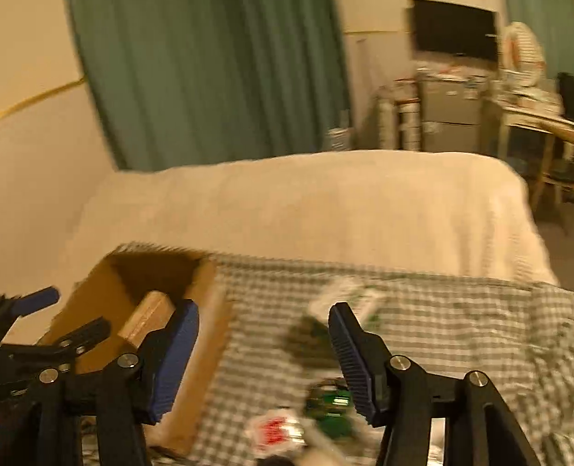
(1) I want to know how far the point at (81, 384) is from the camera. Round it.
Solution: It's 6 cm away.
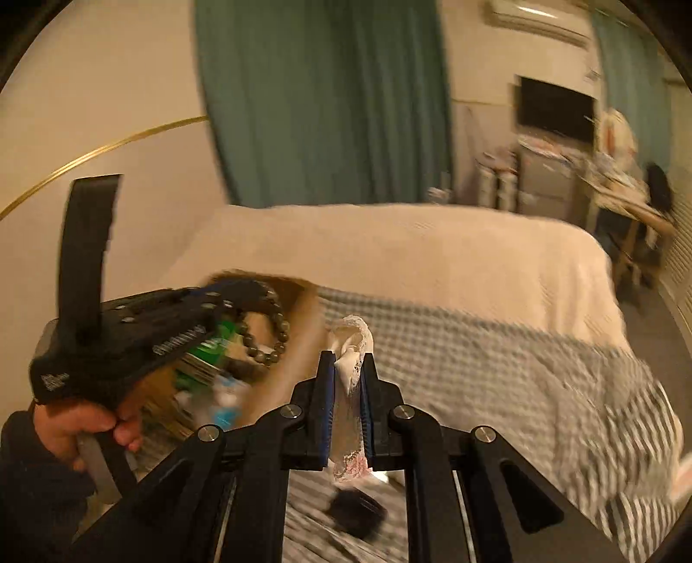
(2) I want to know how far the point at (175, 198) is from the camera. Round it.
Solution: It's 83 cm away.
